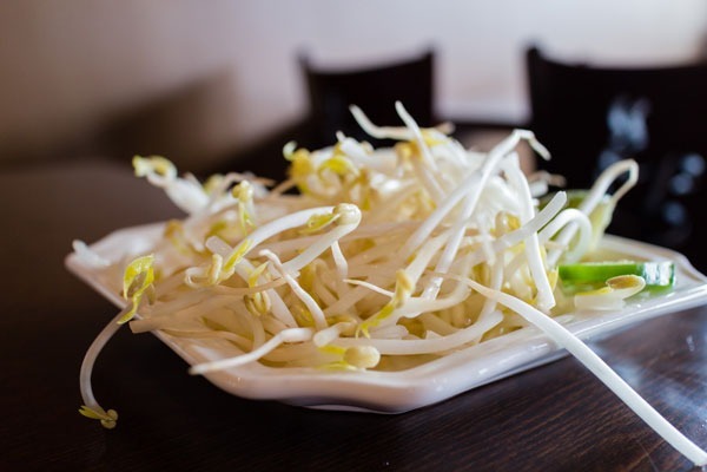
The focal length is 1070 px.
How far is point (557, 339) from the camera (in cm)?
97.0
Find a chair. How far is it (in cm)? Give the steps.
Pixel: (367, 96)
Edge pixels: (309, 106), (433, 83)
Apparent size = sqrt((433 - 309)**2 + (106 - 83)**2) = 126 px
Real size ~ 38.0 cm
Depth = focal length * real size / apparent size = 1070 * 38.0 / 126 = 322.7 cm
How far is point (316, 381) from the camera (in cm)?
90.4
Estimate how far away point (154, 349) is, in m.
1.150
